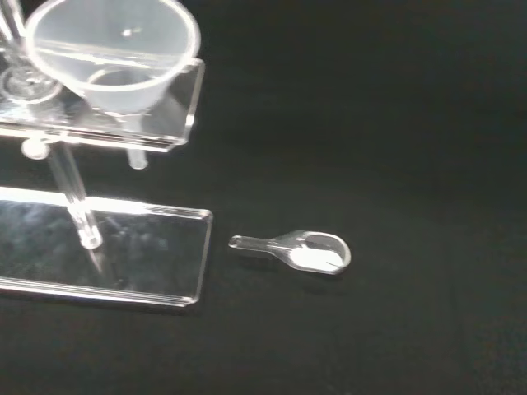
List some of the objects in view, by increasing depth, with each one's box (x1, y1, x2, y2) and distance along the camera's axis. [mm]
- clear glass tube: [0, 0, 25, 58], 274 mm
- translucent plastic funnel: [26, 0, 200, 115], 301 mm
- clear glass tube: [49, 142, 102, 249], 355 mm
- clear acrylic rack: [0, 0, 212, 307], 443 mm
- clear glass scoop: [229, 230, 351, 275], 447 mm

